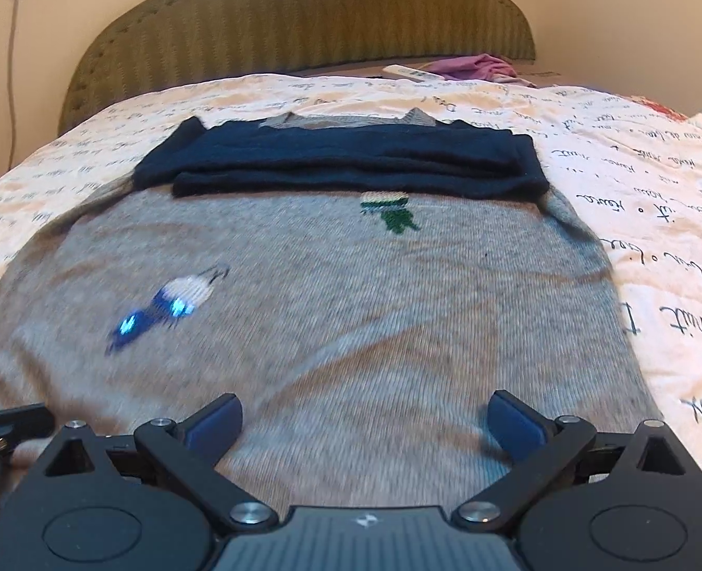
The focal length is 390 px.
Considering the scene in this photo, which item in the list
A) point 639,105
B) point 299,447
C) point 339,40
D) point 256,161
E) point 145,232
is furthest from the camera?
point 339,40

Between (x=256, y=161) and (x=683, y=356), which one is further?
(x=256, y=161)

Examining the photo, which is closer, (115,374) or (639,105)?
(115,374)

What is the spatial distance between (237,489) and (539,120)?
1.849ft

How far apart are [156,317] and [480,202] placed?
0.23 m

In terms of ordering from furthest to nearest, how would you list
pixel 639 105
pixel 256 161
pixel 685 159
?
pixel 639 105
pixel 685 159
pixel 256 161

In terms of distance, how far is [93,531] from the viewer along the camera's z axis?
1.66 inches

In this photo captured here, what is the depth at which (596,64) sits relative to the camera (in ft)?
4.71

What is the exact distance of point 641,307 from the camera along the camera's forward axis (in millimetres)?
174

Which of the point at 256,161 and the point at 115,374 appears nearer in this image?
the point at 115,374

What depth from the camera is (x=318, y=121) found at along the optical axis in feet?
1.40

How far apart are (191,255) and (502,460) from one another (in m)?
0.20

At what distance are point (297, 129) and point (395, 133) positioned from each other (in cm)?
10.8

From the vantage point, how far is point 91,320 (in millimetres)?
184

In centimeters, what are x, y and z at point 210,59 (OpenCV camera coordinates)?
(-40.8, -65.3, 93.1)

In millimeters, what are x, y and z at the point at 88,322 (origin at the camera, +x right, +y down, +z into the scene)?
(-148, 18, 182)

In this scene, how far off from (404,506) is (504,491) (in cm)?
6.2

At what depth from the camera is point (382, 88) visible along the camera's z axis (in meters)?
0.58

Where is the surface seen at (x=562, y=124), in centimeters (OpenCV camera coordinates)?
(29.2, -23.0, 45.5)

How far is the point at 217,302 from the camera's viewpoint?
192 millimetres

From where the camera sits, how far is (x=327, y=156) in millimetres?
305

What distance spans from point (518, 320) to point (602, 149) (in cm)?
35.7

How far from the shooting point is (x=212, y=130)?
42.7cm
